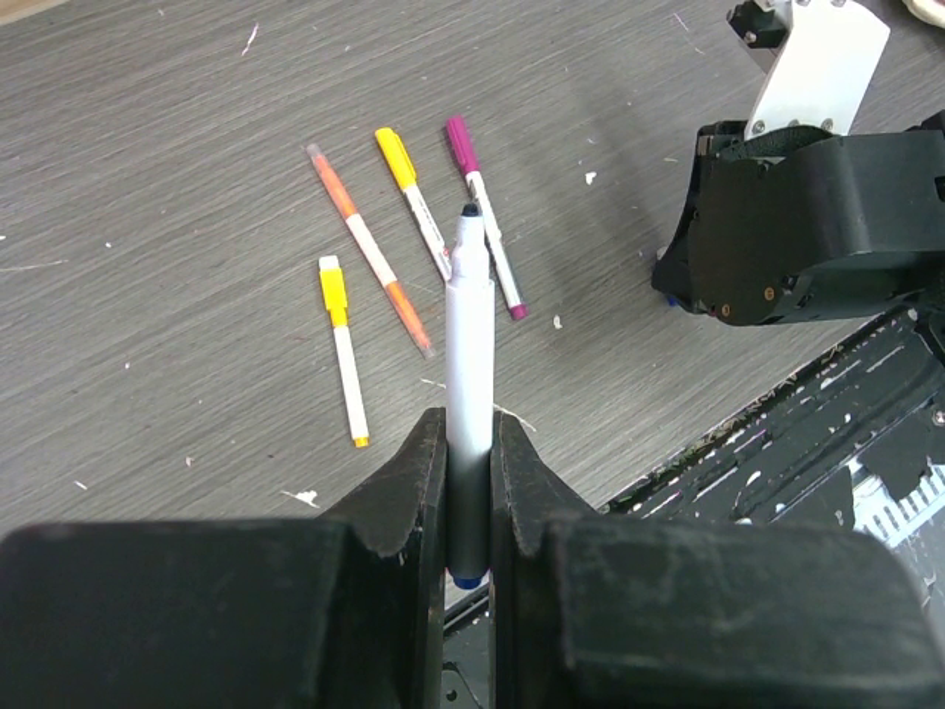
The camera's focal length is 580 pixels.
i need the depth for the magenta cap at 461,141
37.5 cm
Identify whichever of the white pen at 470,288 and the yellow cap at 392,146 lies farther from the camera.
The yellow cap
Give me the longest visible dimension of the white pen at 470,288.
7.7 cm
